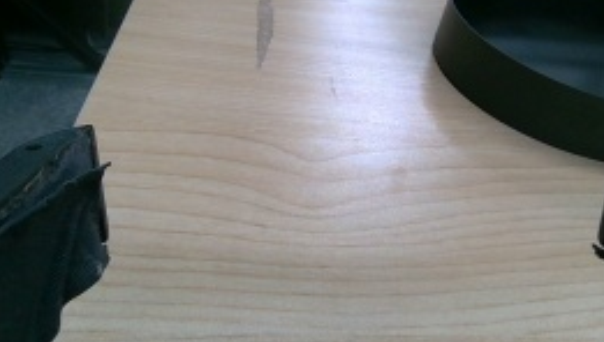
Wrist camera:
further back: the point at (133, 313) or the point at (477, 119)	point at (477, 119)
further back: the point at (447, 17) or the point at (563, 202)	point at (447, 17)
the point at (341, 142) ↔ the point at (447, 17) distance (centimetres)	10
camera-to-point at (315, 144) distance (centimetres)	20
